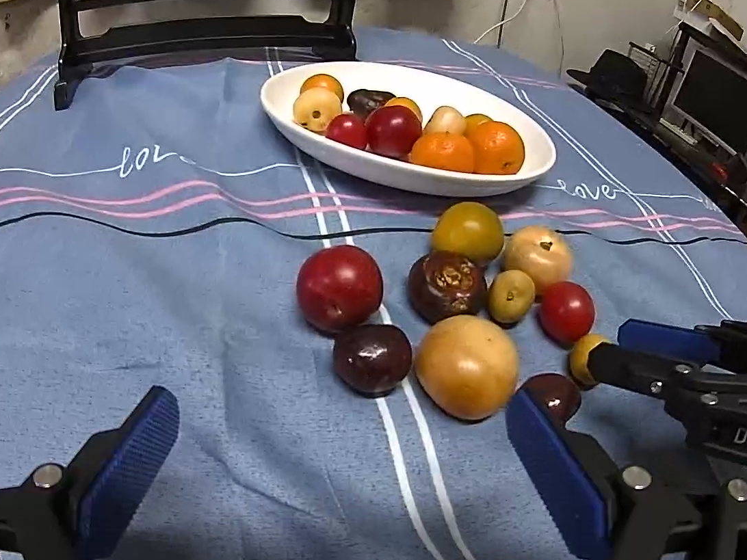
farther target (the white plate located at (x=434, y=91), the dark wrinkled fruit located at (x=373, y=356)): white plate
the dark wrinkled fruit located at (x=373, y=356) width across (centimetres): 3.2
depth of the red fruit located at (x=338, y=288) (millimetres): 177
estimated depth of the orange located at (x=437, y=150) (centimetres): 26.5
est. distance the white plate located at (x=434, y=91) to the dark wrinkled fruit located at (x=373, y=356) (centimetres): 34.9
